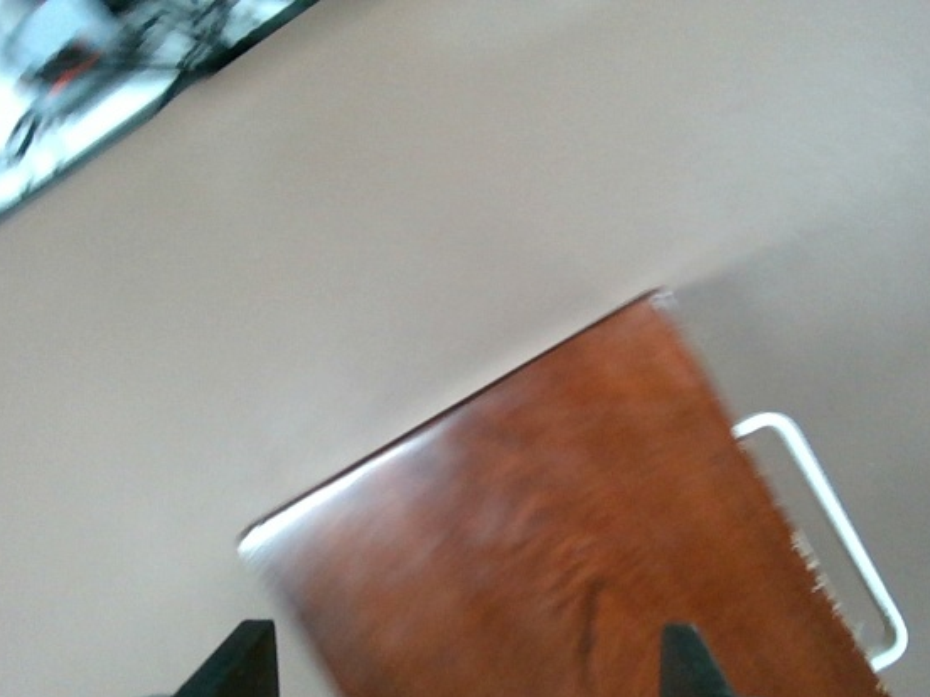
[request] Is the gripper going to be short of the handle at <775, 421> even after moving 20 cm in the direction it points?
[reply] yes
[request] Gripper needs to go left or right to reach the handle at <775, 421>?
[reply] Looks like right.
